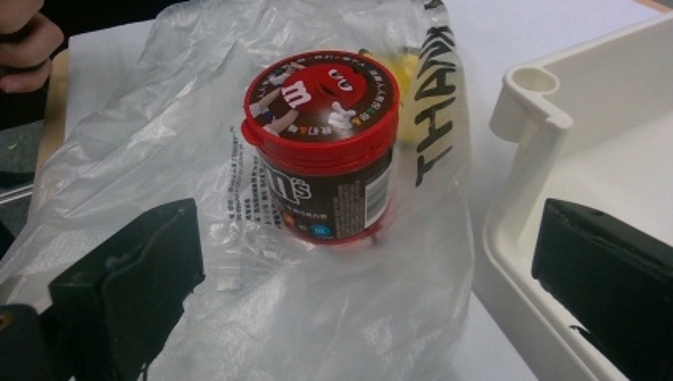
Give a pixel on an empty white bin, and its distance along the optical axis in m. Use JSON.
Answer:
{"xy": [530, 111], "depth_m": 0.123}

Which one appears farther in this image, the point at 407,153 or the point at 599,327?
the point at 407,153

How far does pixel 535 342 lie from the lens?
0.449ft

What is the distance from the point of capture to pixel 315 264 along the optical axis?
0.492 ft

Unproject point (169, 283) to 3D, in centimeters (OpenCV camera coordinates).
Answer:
(-3.2, 1.8, 6.5)

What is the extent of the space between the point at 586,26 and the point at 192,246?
0.369 metres

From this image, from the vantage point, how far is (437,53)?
204 millimetres

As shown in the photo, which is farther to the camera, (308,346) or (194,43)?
(194,43)

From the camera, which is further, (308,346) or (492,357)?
(492,357)

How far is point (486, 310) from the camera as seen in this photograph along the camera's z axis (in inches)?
6.14

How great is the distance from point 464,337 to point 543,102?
0.331 feet

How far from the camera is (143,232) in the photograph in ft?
0.209

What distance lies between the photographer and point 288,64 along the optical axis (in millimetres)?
154

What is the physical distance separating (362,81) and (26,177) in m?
1.256

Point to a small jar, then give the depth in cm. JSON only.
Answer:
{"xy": [323, 146], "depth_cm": 12.3}

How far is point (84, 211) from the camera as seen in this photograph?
0.143 m

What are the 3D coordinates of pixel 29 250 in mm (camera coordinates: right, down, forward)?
(-114, 22, 128)

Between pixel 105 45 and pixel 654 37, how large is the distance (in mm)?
398

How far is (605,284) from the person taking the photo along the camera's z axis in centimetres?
7.0

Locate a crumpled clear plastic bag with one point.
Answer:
(318, 326)
